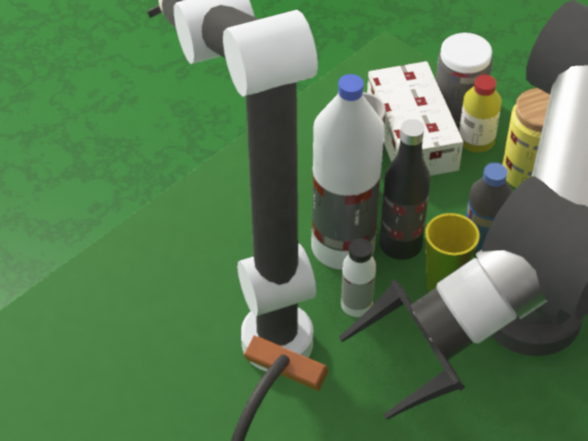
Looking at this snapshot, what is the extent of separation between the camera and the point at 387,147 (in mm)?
1957

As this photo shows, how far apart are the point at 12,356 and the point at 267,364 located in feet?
1.413

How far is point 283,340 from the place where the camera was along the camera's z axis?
1.689 meters

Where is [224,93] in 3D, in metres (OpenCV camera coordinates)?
(-0.170, -0.311, 3.264)

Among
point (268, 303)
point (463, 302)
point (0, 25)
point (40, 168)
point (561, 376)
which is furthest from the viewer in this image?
point (0, 25)

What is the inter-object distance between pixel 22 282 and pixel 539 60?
1727mm

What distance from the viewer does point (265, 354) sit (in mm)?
1464

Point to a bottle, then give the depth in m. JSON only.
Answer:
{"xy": [405, 196], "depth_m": 1.730}

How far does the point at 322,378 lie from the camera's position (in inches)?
57.30

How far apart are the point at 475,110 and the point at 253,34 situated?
2.126ft

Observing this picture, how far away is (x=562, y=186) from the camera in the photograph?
1.318 metres

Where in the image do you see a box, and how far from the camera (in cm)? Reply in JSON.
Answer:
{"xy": [422, 104], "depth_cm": 193.8}

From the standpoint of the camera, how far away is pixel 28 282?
289.1 centimetres

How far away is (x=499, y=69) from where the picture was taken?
3.320m

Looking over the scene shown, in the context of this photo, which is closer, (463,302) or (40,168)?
(463,302)

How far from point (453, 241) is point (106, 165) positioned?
1496 millimetres

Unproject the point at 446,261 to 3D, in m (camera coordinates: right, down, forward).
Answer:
(0.196, 0.052, 1.711)

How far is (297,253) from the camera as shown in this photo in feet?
5.201

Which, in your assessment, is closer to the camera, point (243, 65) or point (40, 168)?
point (243, 65)
